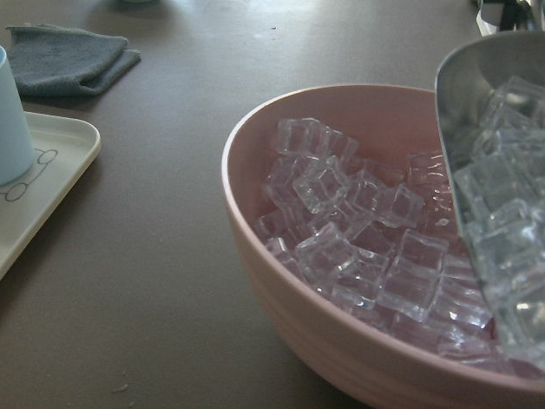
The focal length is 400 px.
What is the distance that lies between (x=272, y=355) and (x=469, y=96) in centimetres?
16.5

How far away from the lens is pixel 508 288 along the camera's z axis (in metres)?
0.135

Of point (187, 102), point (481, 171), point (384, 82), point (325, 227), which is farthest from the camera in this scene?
point (384, 82)

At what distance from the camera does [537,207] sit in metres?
0.150

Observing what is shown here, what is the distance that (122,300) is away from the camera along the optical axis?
0.240 meters

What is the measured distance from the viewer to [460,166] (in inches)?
6.90

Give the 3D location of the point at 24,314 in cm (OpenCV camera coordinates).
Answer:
(-14.2, 6.3, 23.1)

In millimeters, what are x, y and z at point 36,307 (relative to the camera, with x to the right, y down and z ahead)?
(-137, 60, 234)

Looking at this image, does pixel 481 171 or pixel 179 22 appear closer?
pixel 481 171

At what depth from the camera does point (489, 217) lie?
154mm

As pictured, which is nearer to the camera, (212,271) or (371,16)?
(212,271)

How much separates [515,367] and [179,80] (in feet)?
1.246

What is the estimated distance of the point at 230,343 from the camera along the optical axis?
0.737ft

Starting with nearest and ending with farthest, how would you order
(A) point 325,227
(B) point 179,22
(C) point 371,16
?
(A) point 325,227 → (B) point 179,22 → (C) point 371,16

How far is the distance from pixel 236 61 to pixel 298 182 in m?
0.276

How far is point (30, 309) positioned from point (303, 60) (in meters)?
0.367

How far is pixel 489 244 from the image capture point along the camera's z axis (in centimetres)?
14.7

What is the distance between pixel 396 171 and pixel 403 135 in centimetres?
2.3

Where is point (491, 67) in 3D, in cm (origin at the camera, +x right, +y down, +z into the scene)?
(10.3, -6.5, 19.0)

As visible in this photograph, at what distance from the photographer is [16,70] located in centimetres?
39.9

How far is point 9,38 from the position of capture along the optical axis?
0.466m

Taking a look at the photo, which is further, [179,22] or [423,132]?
[179,22]

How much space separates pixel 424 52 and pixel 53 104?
417mm
